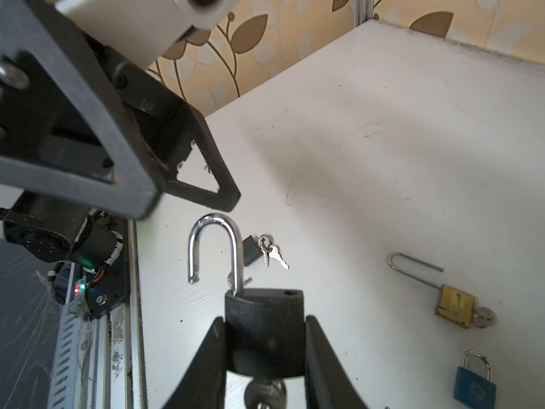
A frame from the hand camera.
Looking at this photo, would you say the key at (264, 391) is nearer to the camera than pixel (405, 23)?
Yes

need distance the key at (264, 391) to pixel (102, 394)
319 millimetres

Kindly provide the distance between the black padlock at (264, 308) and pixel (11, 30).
123 millimetres

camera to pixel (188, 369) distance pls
67 millimetres

